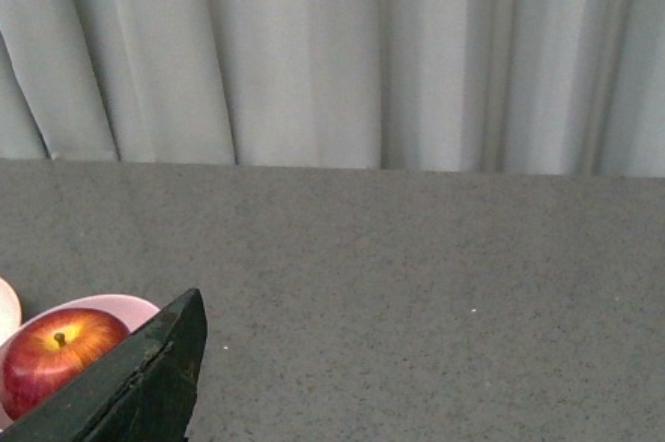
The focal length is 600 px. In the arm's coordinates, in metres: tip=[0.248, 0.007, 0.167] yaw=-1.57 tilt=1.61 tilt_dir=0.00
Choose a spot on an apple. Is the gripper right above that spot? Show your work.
Apple: at (48, 354)
Going straight down, the gripper lands: below the picture
Offset right in the picture ≈ -0.227 m
Offset up in the picture ≈ 0.194 m
Picture right, in the arm's axes = (cos(yaw), sin(yaw)) = (cos(-1.57), sin(-1.57)) = (0.001, -1.000)
Picture up, in the arm's axes = (-sin(yaw), cos(yaw)) = (1.000, 0.001)
Move = offset right · picture right + offset up · picture up = -0.227 · (0.001, -1.000) + 0.194 · (1.000, 0.001) = (0.194, 0.227) m
New position = tip + move = (0.248, 0.007) + (0.194, 0.227) = (0.442, 0.234) m
Distance to move = √(0.194² + 0.227²) = 0.299 m
Lined up (within 0.02 m)? 0.299 ≥ 0.02, so no
